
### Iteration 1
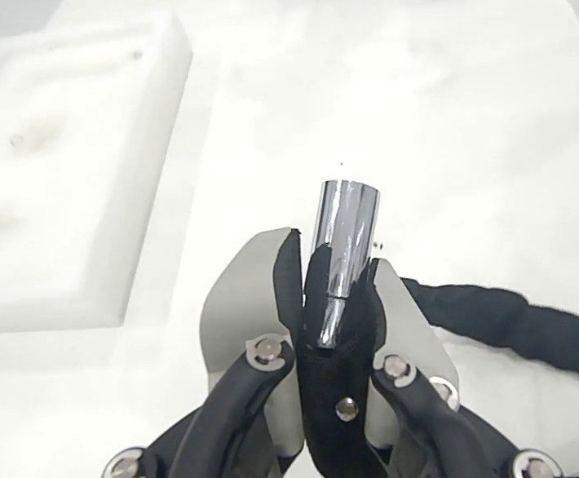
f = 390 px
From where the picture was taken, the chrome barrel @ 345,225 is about 12 cm away.

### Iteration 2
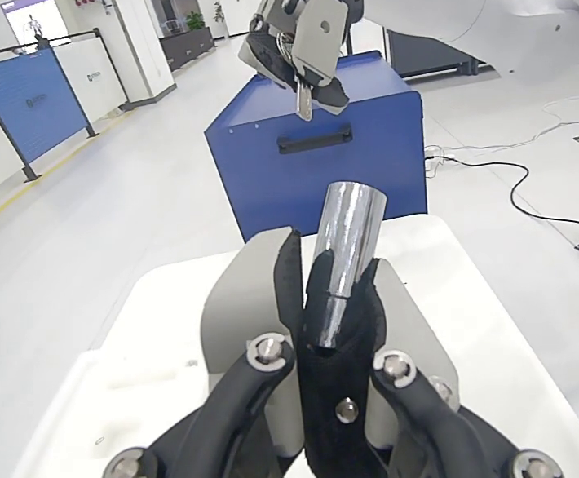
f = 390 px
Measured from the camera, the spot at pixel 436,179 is 217 cm away.
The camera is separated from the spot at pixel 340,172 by 77 cm.
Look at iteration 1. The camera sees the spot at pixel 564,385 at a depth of 19 cm.
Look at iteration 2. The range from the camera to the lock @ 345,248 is 12 cm.
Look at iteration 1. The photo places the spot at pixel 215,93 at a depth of 38 cm.
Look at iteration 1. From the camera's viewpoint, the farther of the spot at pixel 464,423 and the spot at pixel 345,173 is the spot at pixel 345,173.
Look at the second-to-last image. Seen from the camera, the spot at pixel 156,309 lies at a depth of 27 cm.
